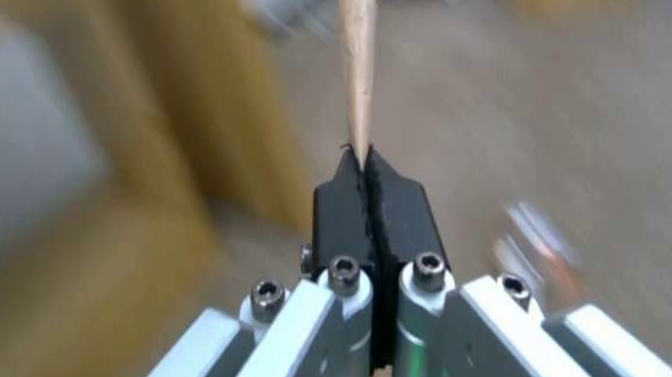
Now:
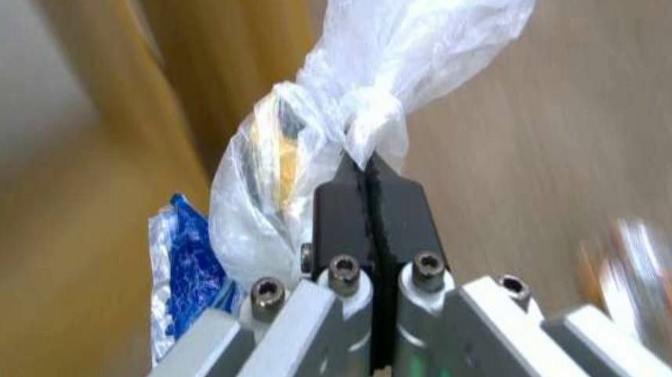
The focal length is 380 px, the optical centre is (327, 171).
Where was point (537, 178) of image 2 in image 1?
[462, 183]
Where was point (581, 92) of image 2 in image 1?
[501, 110]
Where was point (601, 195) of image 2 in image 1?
[509, 190]
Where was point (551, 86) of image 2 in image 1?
[478, 107]
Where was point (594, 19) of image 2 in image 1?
[514, 48]
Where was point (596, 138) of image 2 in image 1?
[509, 145]
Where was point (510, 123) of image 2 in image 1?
[444, 141]
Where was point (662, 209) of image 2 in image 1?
[553, 195]
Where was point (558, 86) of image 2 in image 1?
[483, 107]
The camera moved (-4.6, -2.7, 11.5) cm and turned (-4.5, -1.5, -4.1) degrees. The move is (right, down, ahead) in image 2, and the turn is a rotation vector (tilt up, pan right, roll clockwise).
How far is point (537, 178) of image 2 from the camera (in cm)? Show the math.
In image 1: (462, 183)
Lens distortion: small
Corrected for the turn = (462, 183) rotated by (4.5, 1.5, 4.1) degrees = (473, 163)
Parallax in x = 473 - 537 = -64 px
Pixels from centre = 473 - 327 = 146 px
Depth = (focal length * move right - pixels from centre * move ahead) / parallax = (380 * (-4.6) - 146 * 11.5) / (-64) = (-1748 - 1679) / (-64) = -3427 / (-64) = 53.5 cm
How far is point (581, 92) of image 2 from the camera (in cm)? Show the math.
In image 1: (501, 110)
Lens distortion: small, but non-square pixels can throw off triangulation
Depth: about 62.1 cm
